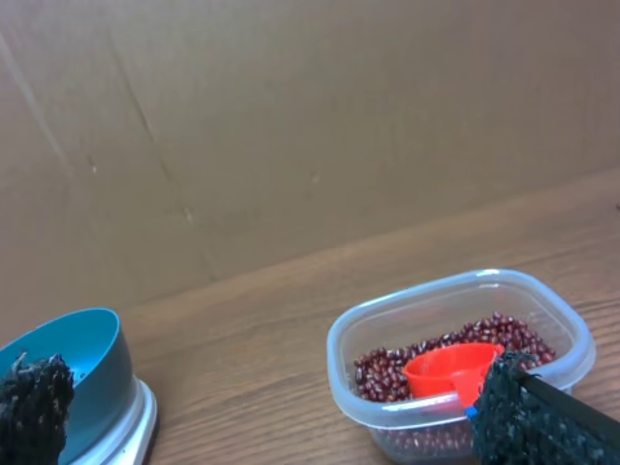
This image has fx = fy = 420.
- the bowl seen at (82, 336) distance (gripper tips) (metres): 0.41
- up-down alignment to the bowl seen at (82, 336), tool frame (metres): down 0.21
